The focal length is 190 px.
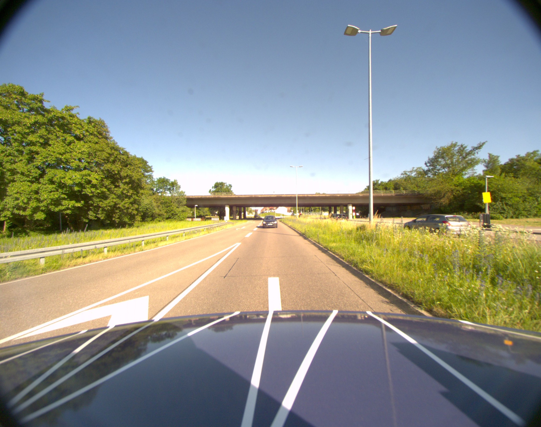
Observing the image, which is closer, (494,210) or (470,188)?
(494,210)

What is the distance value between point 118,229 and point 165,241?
40.5 feet

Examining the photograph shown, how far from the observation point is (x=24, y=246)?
8.62 meters

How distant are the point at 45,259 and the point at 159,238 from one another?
5102 mm

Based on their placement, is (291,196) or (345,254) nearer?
(345,254)

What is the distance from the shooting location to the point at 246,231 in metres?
18.5

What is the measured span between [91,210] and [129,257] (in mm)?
11615

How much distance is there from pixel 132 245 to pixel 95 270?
14.4 feet

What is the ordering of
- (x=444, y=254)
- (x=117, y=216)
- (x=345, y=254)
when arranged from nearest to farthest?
1. (x=444, y=254)
2. (x=345, y=254)
3. (x=117, y=216)

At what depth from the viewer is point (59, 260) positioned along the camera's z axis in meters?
6.82

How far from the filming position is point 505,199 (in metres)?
35.0

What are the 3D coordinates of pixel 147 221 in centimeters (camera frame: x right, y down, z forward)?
(-2437, 120, 3745)

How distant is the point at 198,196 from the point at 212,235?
38246mm

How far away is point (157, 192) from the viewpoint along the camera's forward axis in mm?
41029

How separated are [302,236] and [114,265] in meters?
10.1

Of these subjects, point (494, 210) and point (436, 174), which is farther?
point (436, 174)

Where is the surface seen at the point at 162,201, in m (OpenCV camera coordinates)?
(-23.50, -2.97, 40.74)

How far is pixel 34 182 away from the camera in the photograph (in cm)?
1259

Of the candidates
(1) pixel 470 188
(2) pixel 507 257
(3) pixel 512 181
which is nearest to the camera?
(2) pixel 507 257

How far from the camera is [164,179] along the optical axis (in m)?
42.7

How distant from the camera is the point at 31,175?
1293 cm

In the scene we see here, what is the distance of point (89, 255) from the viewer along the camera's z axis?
26.3ft

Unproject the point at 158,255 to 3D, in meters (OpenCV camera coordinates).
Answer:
(-5.35, 1.88, 8.97)
